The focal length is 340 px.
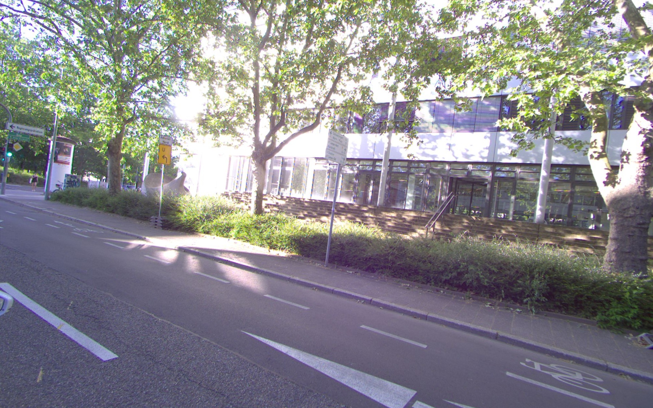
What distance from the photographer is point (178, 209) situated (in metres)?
13.5

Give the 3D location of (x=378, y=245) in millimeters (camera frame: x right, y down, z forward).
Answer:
(1352, 843, 8991)

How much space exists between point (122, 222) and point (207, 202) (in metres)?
4.00

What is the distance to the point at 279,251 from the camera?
10466 millimetres

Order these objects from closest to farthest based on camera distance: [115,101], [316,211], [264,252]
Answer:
[264,252], [115,101], [316,211]

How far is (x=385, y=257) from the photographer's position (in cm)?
871

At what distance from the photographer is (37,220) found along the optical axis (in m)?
11.9

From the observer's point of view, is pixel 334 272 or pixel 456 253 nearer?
pixel 456 253

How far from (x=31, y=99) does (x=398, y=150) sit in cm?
4082

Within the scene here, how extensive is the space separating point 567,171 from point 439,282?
18.8m

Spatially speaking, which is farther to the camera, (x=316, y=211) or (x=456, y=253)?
(x=316, y=211)

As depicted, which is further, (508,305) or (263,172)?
(263,172)

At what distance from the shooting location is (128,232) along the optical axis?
11.6 m

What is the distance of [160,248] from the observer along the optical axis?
9.53 m

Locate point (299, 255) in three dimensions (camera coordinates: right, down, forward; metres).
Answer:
(-0.87, 1.24, 10.15)

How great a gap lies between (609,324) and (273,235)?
27.2ft

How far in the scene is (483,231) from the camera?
1425cm

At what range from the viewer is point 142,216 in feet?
48.0

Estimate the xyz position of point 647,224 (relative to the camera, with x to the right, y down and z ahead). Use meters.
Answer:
(6.17, 0.22, 6.48)

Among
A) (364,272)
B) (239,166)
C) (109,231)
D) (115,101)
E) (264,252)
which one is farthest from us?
(239,166)

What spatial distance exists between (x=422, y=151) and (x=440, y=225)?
7.51 metres

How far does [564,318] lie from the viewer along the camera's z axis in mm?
6518

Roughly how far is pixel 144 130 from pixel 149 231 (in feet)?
35.0
